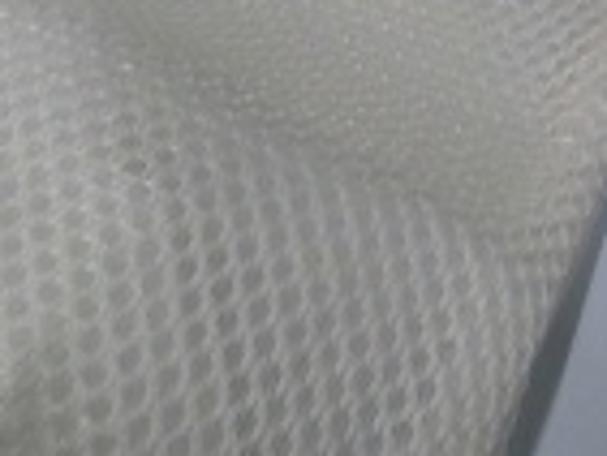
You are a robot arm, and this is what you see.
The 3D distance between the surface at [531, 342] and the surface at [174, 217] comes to 5.2 centimetres.
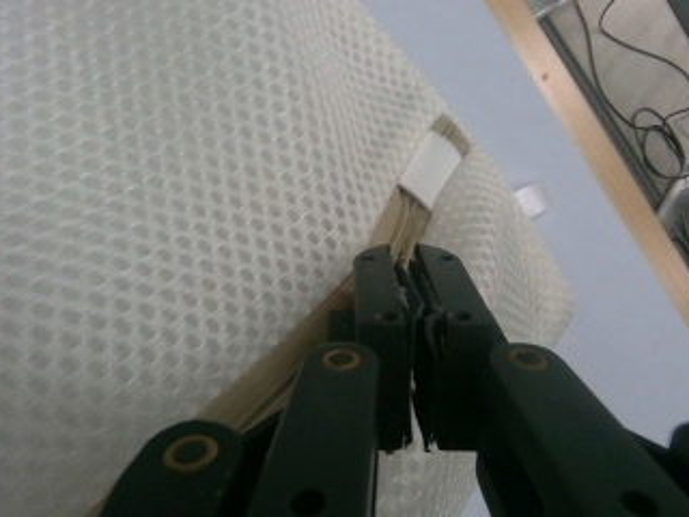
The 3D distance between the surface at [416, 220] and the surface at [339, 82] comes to 3.8 centimetres.
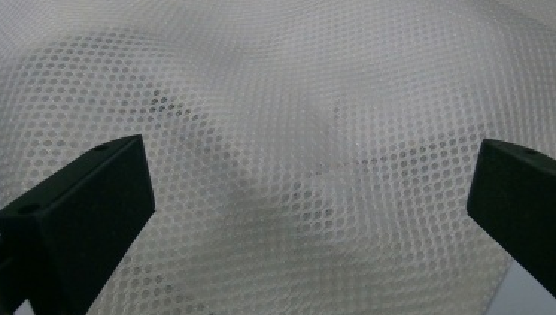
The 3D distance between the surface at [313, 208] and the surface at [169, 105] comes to 8.2 centimetres.
